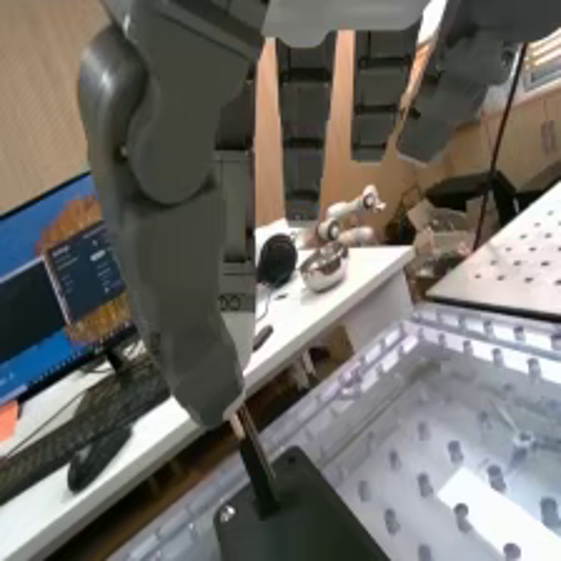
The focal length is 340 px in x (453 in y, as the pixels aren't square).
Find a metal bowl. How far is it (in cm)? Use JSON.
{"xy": [324, 269], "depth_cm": 72.1}
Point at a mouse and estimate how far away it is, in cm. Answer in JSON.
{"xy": [86, 464], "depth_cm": 52.2}
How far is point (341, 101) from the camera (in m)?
2.877
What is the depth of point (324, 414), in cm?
27.9
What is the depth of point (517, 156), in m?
2.328
